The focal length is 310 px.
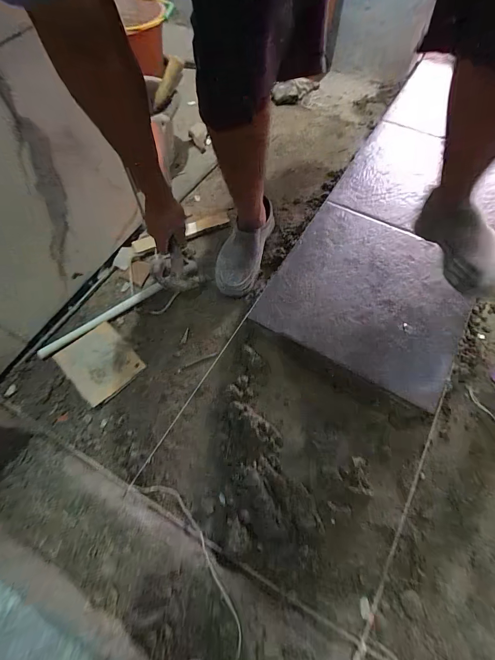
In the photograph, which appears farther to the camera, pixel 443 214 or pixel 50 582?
pixel 443 214

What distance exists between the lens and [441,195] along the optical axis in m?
0.567

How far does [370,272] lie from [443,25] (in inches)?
16.67

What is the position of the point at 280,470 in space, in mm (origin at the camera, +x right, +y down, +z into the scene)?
(60, 253, 561)

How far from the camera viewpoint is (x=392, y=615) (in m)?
0.473

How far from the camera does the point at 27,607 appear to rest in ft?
1.320

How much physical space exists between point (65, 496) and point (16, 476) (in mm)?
88

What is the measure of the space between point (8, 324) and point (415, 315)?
0.817 metres

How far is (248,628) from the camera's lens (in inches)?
16.71

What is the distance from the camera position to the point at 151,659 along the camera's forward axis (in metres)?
0.403

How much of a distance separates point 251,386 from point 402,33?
1.207 metres

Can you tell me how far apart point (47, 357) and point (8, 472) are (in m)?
0.243

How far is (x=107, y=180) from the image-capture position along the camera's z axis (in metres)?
0.662

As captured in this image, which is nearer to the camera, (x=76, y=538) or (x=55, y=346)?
(x=76, y=538)

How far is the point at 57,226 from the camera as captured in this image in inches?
22.63

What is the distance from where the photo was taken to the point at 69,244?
666mm

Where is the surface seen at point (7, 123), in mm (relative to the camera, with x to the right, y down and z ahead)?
(-349, -301, 454)

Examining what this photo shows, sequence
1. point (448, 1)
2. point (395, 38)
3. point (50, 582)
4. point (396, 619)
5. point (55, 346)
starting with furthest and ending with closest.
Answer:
point (395, 38), point (55, 346), point (396, 619), point (50, 582), point (448, 1)

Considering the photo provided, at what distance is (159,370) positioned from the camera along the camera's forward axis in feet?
2.167

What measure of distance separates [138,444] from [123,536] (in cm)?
15.5

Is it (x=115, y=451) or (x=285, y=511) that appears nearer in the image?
(x=285, y=511)

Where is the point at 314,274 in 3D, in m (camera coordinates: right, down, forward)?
(0.153, -0.126, 0.711)

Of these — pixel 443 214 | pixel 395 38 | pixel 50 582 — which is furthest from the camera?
pixel 395 38
